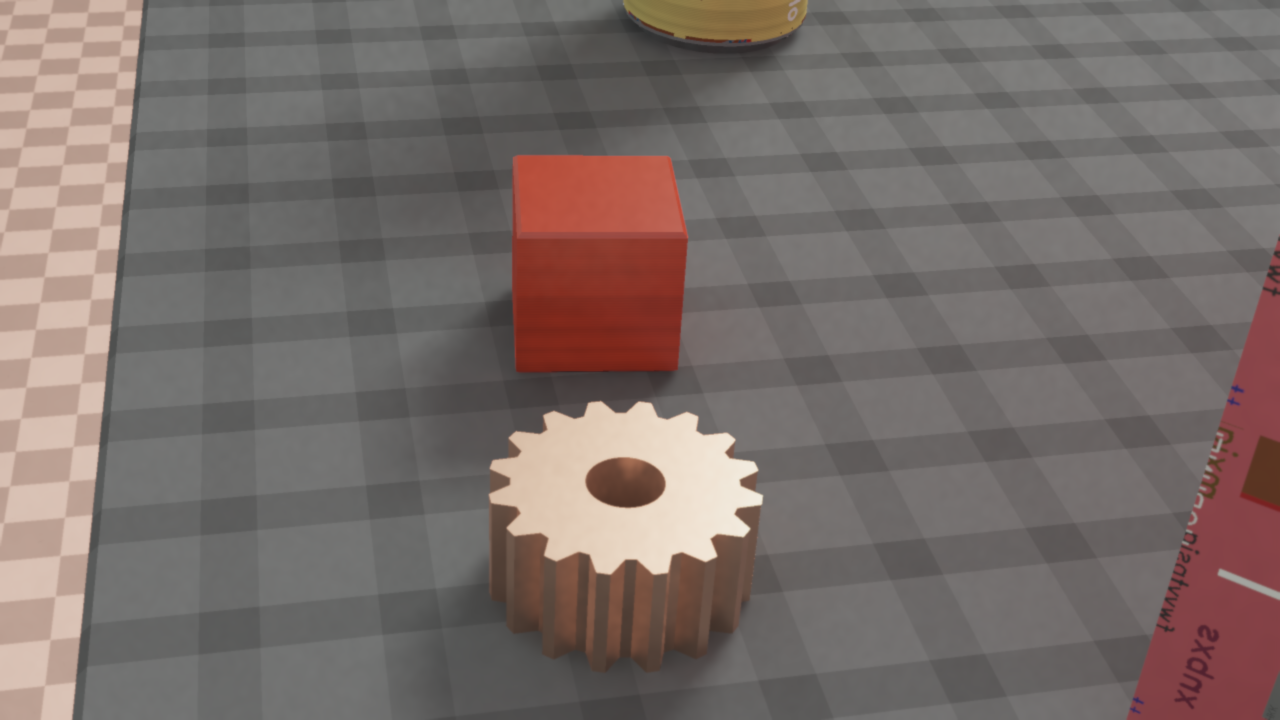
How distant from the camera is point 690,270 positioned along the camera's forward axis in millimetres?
364

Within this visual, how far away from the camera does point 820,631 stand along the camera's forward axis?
272 mm

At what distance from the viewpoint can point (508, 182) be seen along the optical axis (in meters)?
0.39

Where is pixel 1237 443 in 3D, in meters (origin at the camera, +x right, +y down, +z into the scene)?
(0.079, 0.011, 0.216)

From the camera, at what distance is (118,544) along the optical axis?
281 mm

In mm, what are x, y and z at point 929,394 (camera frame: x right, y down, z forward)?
(58, 7, 330)

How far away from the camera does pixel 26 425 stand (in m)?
1.56

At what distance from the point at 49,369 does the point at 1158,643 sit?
1.54m

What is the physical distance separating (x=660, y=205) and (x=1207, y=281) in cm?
13.5

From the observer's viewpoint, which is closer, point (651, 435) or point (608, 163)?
point (651, 435)

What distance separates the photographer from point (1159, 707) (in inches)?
9.58

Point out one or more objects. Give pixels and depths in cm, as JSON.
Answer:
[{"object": "cube", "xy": [597, 264], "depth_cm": 31.4}]

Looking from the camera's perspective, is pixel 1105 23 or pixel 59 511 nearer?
pixel 1105 23

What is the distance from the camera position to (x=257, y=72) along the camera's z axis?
1.428ft

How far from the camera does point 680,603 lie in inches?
10.26

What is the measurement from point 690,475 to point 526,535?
0.03m

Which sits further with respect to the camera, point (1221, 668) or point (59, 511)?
point (59, 511)

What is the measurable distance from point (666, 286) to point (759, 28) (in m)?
0.16
